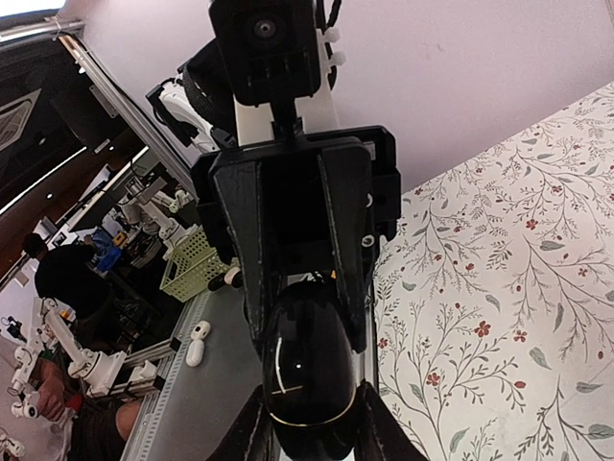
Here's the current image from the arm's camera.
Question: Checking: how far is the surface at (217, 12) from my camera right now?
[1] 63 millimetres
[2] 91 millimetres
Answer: 2

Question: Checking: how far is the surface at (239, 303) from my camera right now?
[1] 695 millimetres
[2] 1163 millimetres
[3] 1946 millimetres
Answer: 1

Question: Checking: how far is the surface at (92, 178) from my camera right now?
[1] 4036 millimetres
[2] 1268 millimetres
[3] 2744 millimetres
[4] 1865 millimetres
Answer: 1

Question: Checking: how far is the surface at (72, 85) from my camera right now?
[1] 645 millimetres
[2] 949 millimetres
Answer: 1

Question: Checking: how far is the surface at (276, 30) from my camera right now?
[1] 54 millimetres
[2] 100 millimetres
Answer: 2

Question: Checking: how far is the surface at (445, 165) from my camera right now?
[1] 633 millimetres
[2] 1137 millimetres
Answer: 1

